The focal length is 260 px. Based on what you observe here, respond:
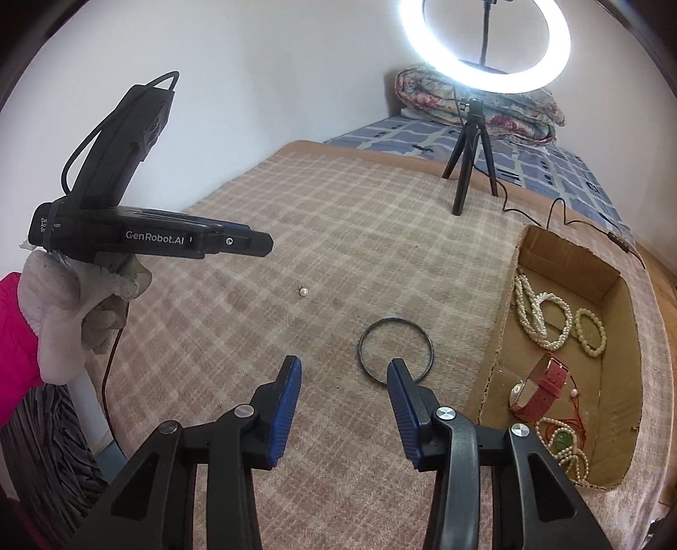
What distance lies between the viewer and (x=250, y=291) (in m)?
0.296

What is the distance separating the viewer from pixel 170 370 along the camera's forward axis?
23.4 cm

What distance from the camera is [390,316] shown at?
25.6 cm

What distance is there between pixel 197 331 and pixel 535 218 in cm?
55.6

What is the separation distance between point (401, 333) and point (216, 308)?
0.690ft

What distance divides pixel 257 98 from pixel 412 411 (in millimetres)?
690

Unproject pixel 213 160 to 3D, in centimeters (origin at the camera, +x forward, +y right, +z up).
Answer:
(47.7, -28.6, 30.0)

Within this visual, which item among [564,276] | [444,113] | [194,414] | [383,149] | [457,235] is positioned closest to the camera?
[194,414]

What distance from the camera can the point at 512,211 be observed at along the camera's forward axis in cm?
37.4

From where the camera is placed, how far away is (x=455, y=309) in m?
0.255

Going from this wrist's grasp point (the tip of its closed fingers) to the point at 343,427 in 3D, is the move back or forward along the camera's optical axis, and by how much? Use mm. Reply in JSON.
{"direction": "forward", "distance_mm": 61}

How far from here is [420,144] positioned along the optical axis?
0.657 meters

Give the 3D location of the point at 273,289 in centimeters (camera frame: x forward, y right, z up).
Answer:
(29.5, -7.7, 0.6)

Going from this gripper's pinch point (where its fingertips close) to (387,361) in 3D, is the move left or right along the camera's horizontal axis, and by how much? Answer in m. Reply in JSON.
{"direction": "right", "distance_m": 0.040}

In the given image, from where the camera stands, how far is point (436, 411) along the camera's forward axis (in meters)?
0.076

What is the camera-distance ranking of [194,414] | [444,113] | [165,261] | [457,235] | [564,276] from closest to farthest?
1. [194,414]
2. [564,276]
3. [457,235]
4. [165,261]
5. [444,113]

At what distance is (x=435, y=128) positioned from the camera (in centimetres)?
82.1

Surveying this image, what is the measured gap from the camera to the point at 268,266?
32.1cm

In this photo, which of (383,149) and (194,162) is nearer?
(194,162)

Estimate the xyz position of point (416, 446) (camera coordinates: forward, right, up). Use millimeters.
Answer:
(67, 23, -46)

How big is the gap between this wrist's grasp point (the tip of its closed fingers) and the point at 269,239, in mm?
114

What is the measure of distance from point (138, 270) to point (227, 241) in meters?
0.066

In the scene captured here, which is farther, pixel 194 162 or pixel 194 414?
pixel 194 162

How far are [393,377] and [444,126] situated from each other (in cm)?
113.1

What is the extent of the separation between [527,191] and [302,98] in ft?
2.089

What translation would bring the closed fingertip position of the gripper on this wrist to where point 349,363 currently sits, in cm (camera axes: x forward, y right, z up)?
(9.8, 0.6, -2.5)

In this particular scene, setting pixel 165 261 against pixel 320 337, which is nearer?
pixel 320 337
